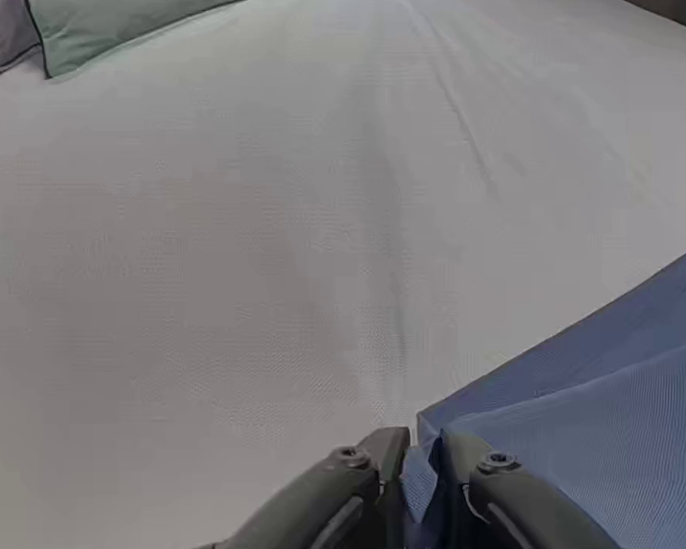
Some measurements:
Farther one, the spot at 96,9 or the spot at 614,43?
The spot at 614,43
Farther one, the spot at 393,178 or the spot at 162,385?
The spot at 393,178
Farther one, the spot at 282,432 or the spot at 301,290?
The spot at 301,290
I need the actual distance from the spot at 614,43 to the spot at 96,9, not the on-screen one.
714 mm
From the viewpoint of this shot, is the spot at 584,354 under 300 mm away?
Yes
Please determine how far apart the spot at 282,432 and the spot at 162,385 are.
56 mm
